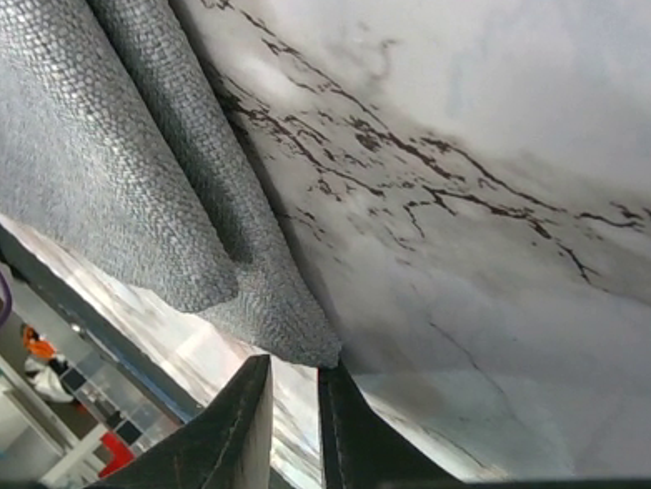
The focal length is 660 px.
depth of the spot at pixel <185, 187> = 4.2 inches
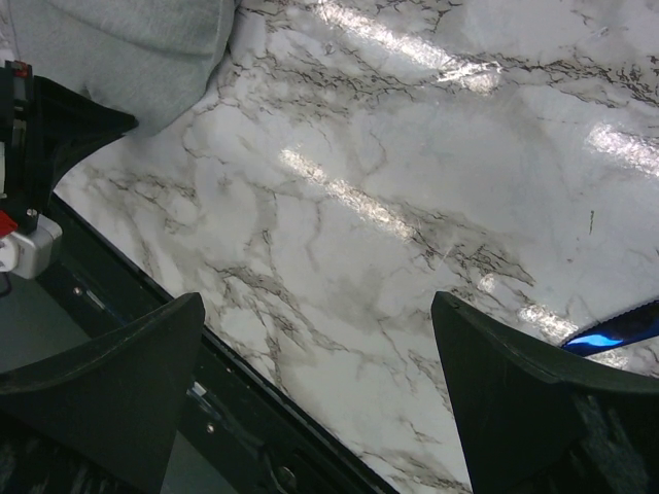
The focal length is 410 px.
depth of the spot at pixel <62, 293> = 20.1 inches
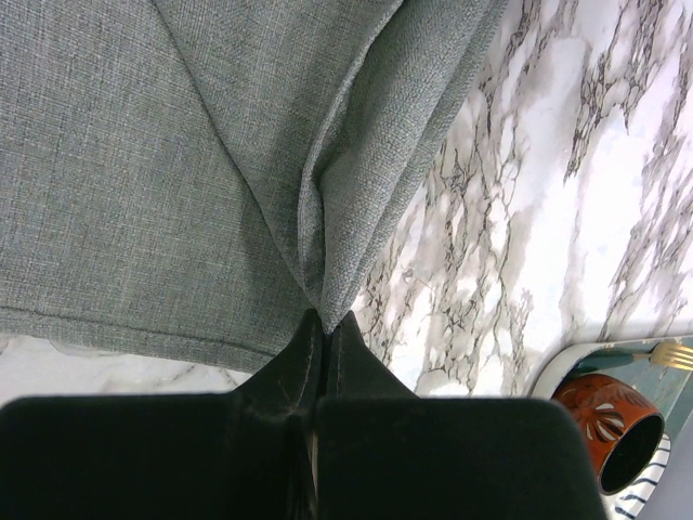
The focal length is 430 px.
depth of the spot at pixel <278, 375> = 3.5 inches
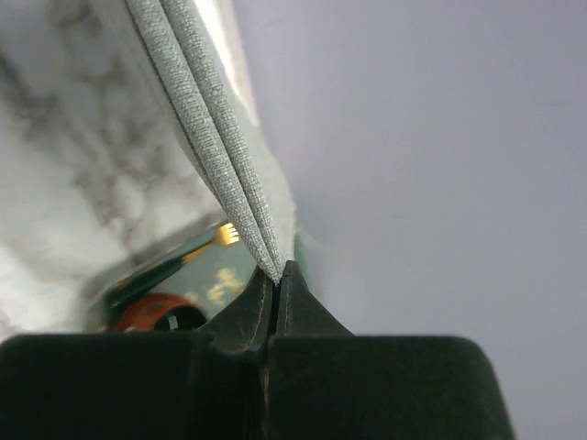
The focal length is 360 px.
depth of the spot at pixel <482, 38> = 11.6 inches
